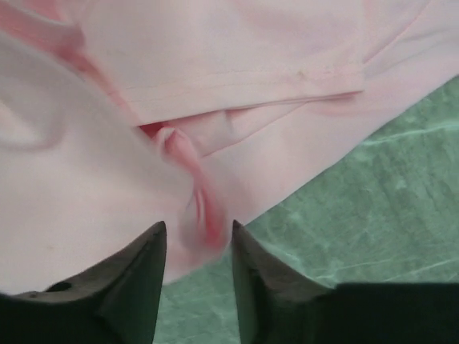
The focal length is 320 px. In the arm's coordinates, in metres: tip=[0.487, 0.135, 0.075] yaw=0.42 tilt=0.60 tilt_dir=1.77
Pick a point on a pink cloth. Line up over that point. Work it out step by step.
Pink cloth: at (253, 94)
Going straight down, the gripper lands at: (191, 203)
Gap right in the picture: about 0.036 m
Gap up in the picture: about 0.062 m
Picture right, in the arm's axes = (cos(yaw), sin(yaw)) = (cos(0.42), sin(0.42)) = (0.913, 0.408)
Picture up, in the arm's axes = (-sin(yaw), cos(yaw)) = (-0.408, 0.913)
Move = gap right * picture right + gap up * picture up = 0.036 * (0.913, 0.408) + 0.062 * (-0.408, 0.913) = (0.008, 0.071) m
Goal = tip + move = (0.487, 0.135) + (0.008, 0.071) = (0.495, 0.206) m
Length of the move = sqrt(0.008^2 + 0.071^2) = 0.071 m
Lined up already (within 0.02 m)? 0.071 >= 0.02, so no
